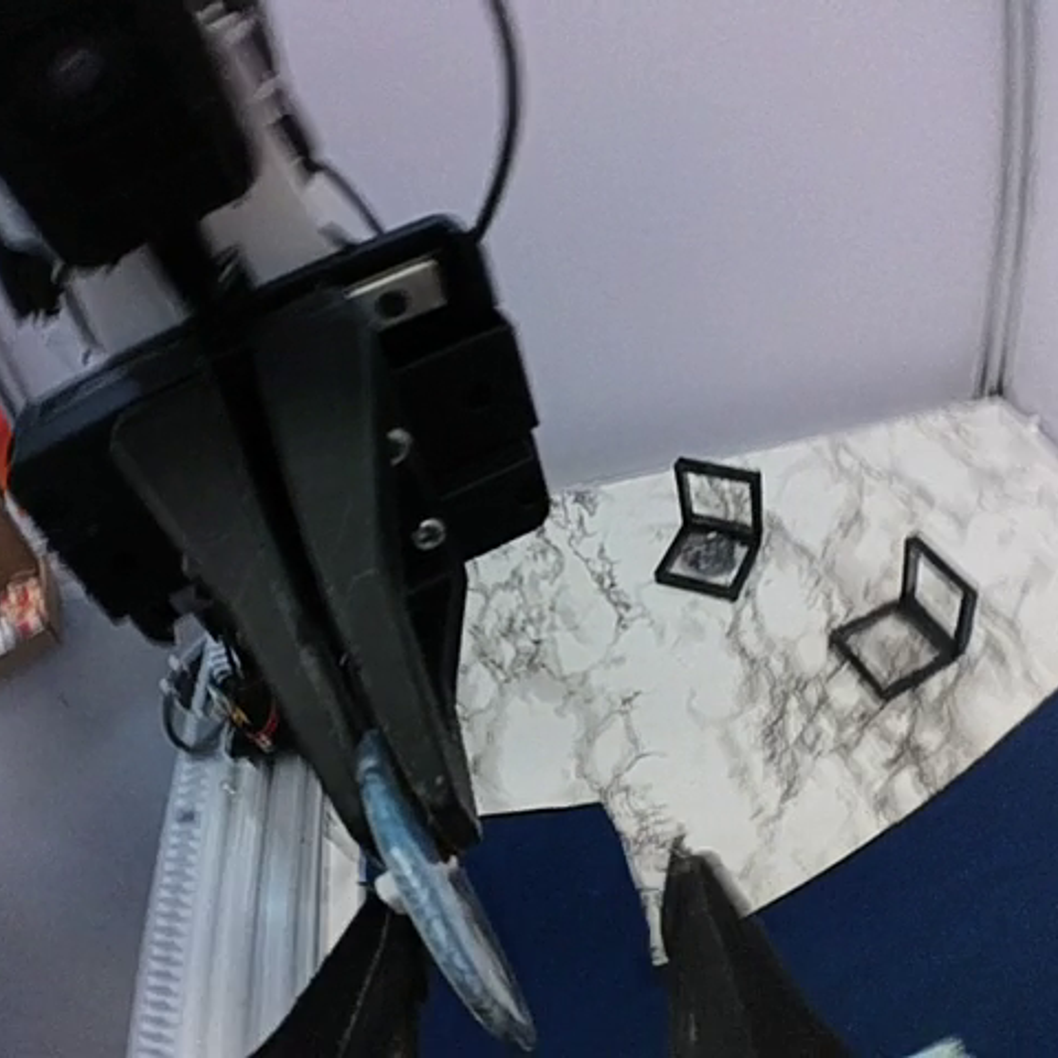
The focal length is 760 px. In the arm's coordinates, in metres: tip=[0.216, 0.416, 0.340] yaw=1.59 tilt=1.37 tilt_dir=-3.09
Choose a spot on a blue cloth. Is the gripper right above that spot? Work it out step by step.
Blue cloth: at (1052, 909)
Going straight down, the gripper lands: below the image
Offset right in the image ≈ 0.255 m
Offset up in the image ≈ 0.075 m
Image right, in the arm's axes = (cos(yaw), sin(yaw)) = (cos(1.59), sin(1.59)) = (-0.019, 1.000)
Image up, in the arm's axes = (-sin(yaw), cos(yaw)) = (-1.000, -0.019)
Move = offset right * image right + offset up * image up = 0.255 * (-0.019, 1.000) + 0.075 * (-1.000, -0.019) = (-0.080, 0.254) m
New position = tip + move = (0.216, 0.416) + (-0.080, 0.254) = (0.136, 0.670) m
Length of the move = sqrt((-0.080)^2 + 0.254^2) = 0.266 m
Lined up (within 0.02 m)? 0.266 >= 0.02, so no
